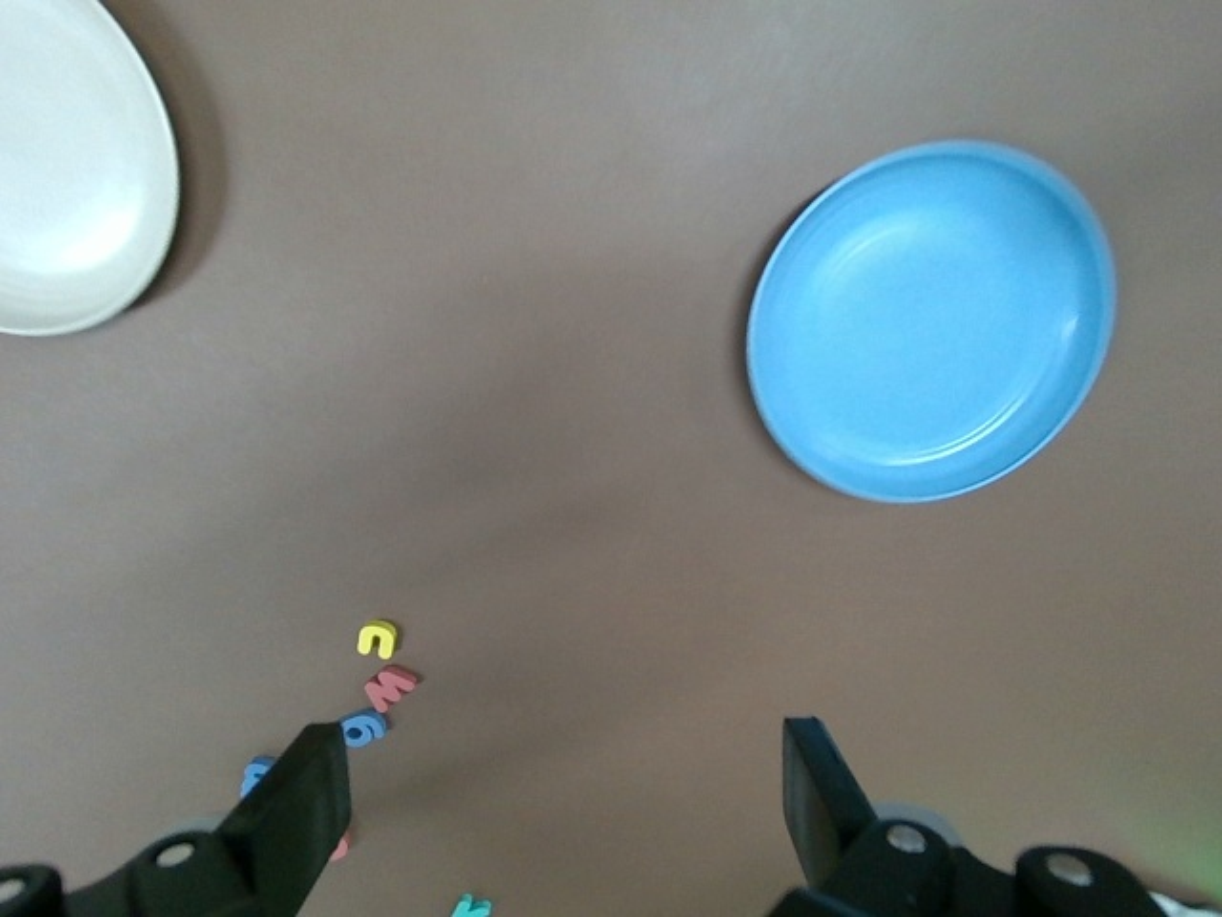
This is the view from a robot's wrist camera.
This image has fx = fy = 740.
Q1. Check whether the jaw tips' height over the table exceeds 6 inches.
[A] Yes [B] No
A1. [A]

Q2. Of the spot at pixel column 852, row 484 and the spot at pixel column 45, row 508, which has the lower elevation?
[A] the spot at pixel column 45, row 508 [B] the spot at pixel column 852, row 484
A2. [A]

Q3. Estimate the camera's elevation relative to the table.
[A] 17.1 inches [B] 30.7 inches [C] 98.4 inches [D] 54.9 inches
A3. [A]

